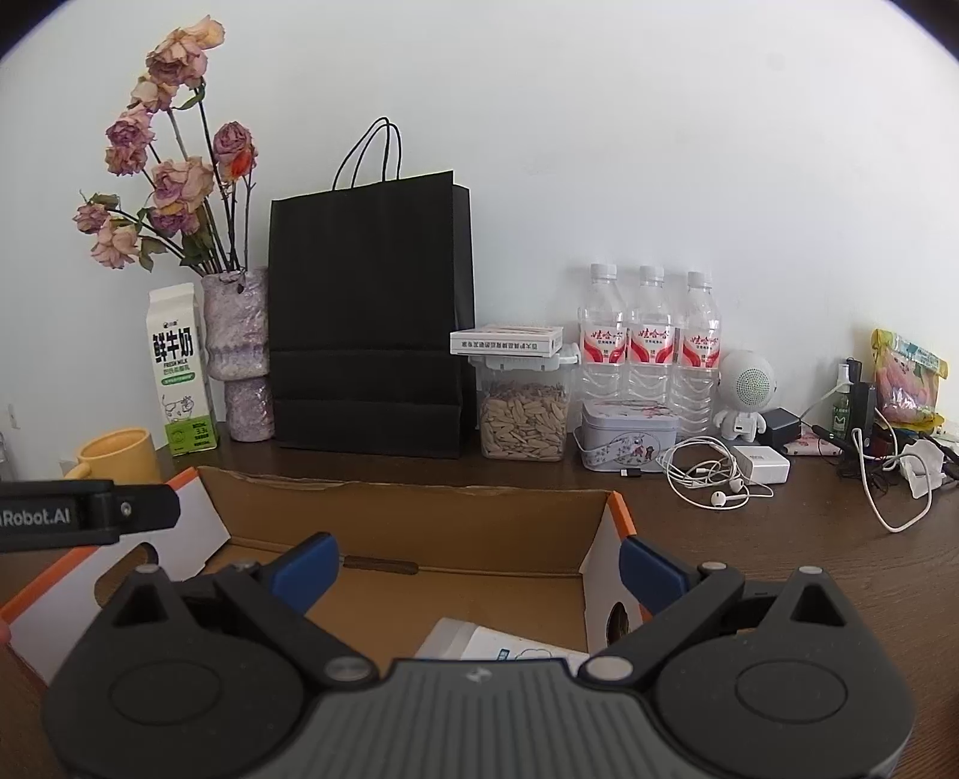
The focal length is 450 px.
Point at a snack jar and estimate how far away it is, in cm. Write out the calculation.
Location: (524, 393)
Opposite edges: (478, 413), (569, 401)
Apparent size = sqrt((569 - 478)^2 + (413 - 401)^2) = 92 px
Real size ≈ 10.0 cm
Distance from the camera = focal length * real size / apparent size = 450 * 10.0 / 92 = 48.9 cm
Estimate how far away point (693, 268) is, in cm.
49.9
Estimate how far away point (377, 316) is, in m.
0.480
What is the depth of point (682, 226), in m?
0.484
